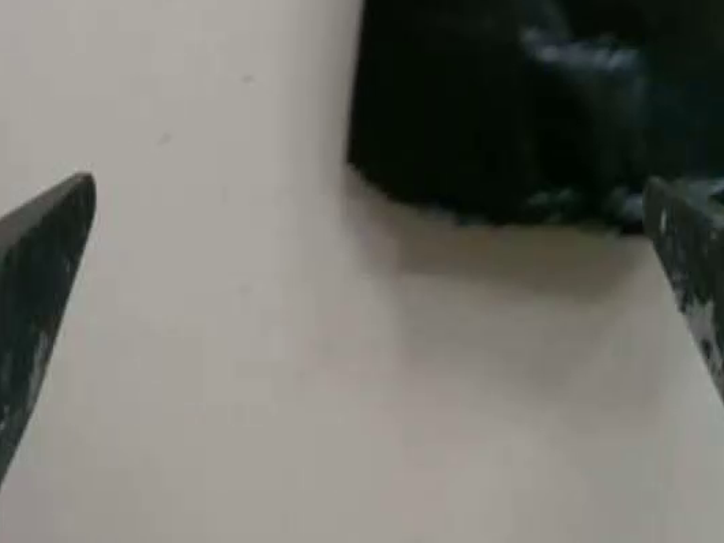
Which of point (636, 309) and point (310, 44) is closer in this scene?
point (310, 44)

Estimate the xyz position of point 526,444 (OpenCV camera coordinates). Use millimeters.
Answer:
(158, 124, 675)

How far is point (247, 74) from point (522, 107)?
0.212 meters

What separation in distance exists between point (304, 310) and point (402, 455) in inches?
5.92

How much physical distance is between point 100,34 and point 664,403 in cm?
58.7

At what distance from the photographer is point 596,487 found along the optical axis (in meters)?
0.708

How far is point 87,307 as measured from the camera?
540mm

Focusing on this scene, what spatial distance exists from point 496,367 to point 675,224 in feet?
1.752

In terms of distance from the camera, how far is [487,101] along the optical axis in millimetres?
503

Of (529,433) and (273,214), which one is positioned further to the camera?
(529,433)

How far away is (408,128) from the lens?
0.513 metres

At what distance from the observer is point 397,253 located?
0.589 metres

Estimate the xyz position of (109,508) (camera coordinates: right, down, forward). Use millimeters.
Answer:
(-226, 158, 595)

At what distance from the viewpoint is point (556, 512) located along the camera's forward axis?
0.707m

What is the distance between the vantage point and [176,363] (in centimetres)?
57.1

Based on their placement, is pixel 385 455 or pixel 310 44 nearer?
pixel 310 44

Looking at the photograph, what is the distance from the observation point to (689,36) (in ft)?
1.689

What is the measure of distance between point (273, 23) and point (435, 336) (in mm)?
256

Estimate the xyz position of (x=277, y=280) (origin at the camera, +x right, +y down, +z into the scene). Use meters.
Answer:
(-0.073, 0.005, 0.570)

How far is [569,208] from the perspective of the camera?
52.7cm

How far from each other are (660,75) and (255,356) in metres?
0.366
